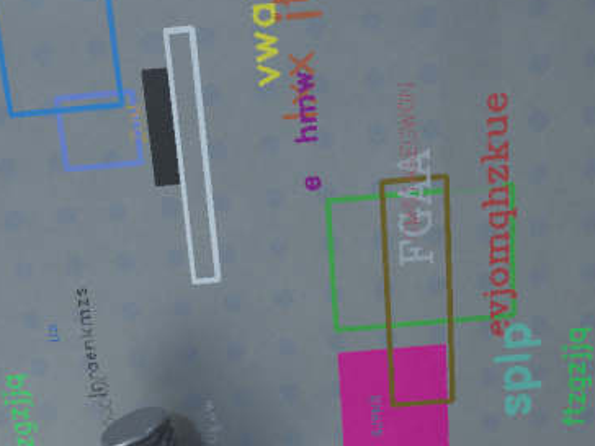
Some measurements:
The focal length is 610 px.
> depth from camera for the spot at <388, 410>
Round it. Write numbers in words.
twenty-five centimetres
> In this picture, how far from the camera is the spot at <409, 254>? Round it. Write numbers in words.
twenty-four centimetres
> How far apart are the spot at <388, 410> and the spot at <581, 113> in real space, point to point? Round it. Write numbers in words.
thirteen centimetres
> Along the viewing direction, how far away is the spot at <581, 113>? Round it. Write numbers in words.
twenty-three centimetres
